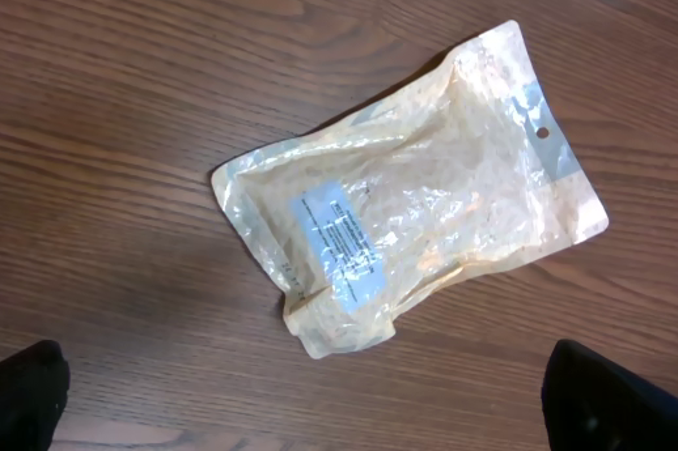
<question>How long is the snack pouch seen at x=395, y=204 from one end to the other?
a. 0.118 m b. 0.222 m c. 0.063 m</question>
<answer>b.</answer>
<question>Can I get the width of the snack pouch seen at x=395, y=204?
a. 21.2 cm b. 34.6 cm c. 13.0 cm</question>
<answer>c.</answer>
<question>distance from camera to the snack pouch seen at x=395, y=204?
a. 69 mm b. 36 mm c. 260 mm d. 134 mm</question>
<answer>c.</answer>
